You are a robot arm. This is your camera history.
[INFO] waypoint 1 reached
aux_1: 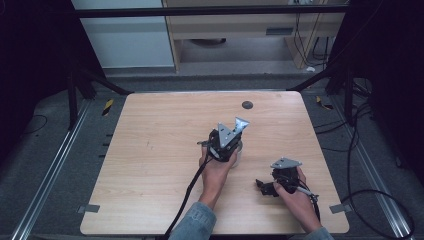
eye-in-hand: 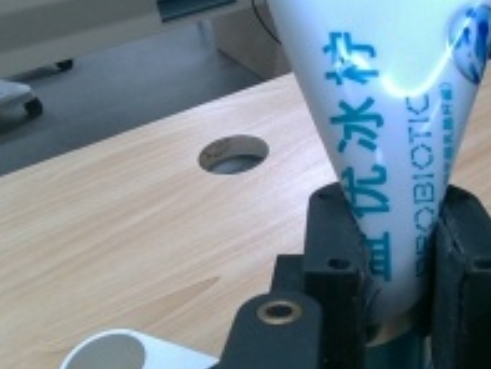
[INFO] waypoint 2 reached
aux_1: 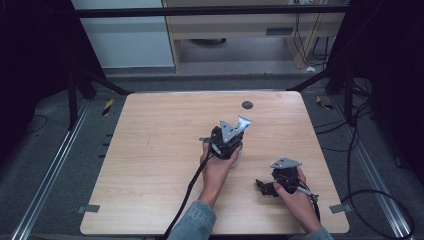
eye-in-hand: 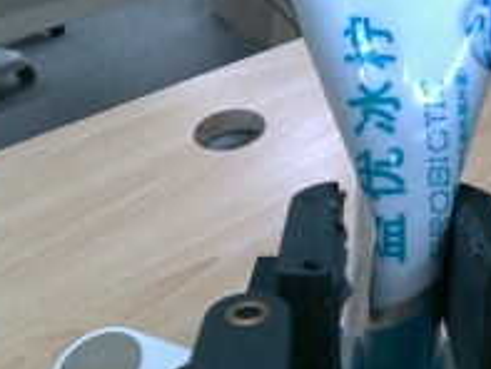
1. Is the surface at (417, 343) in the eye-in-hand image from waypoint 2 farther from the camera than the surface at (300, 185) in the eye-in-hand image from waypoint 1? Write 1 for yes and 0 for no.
0
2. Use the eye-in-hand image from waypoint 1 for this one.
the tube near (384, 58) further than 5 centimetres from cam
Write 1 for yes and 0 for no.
1
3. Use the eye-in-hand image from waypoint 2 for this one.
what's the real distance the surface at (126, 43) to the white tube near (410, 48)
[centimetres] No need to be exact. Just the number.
197
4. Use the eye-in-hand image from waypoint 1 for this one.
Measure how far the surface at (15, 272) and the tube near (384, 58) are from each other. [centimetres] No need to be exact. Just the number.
29
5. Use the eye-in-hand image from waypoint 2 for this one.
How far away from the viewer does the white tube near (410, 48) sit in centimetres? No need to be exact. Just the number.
8
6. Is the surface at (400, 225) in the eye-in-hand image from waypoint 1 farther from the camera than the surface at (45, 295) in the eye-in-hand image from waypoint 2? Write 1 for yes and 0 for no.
0
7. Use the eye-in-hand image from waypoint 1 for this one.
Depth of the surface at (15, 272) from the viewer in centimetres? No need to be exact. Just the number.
32
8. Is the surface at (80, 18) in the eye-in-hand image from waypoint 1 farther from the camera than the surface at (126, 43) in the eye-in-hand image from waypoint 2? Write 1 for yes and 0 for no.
0
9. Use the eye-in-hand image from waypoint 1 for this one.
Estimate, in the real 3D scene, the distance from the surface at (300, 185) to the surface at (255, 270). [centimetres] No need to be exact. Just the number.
8
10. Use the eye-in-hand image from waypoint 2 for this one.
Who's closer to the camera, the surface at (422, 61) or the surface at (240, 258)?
surface at (422, 61)
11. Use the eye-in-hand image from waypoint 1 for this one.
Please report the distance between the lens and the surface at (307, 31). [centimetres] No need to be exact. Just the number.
8
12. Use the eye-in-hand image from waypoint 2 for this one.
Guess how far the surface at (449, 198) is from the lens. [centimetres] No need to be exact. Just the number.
8
